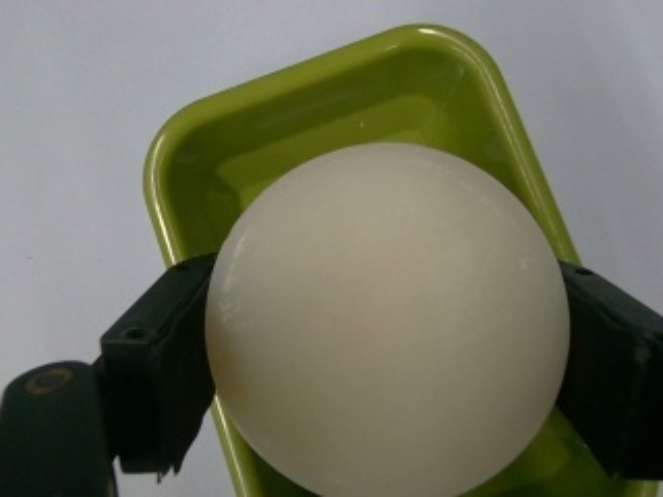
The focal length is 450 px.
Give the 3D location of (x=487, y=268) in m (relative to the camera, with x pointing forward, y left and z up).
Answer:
(0.073, -0.025, -0.003)

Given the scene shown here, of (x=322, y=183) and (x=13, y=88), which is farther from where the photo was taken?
(x=13, y=88)

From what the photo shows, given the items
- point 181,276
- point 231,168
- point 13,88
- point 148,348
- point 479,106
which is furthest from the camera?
point 13,88

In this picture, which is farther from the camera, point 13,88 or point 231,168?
point 13,88

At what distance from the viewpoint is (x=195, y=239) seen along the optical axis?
0.118 metres

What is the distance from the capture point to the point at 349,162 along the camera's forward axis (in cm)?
7.7

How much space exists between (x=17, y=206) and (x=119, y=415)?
126mm

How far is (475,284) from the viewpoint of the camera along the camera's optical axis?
0.072 metres

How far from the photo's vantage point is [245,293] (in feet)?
0.246

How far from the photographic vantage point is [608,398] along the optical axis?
70 millimetres

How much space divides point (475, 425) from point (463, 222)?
1.30 inches

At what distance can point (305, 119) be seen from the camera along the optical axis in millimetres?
126

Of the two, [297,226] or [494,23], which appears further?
[494,23]

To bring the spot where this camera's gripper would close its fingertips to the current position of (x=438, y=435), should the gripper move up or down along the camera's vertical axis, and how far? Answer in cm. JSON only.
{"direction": "down", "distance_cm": 2.4}

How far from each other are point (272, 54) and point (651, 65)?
0.400 feet

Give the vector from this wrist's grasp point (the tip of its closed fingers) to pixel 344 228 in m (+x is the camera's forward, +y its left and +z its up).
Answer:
(-0.038, 0.006, 0.010)

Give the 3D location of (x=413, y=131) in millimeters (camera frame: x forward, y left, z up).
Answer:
(137, -25, 36)

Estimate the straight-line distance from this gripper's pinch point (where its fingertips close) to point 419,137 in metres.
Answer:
0.051

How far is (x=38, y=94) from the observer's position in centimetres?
15.6

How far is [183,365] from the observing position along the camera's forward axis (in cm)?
7.0

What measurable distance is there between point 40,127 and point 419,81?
5.09 inches

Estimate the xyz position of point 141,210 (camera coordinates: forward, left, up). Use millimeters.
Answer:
(149, 63, 13)

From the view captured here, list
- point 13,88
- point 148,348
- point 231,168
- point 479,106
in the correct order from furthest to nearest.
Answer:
1. point 13,88
2. point 231,168
3. point 479,106
4. point 148,348

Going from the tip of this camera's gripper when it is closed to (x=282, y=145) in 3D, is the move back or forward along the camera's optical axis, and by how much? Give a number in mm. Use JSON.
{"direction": "forward", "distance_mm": 21}

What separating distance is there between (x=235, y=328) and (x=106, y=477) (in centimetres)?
3.1

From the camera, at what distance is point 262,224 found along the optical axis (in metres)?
0.077

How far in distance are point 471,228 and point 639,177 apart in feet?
0.327
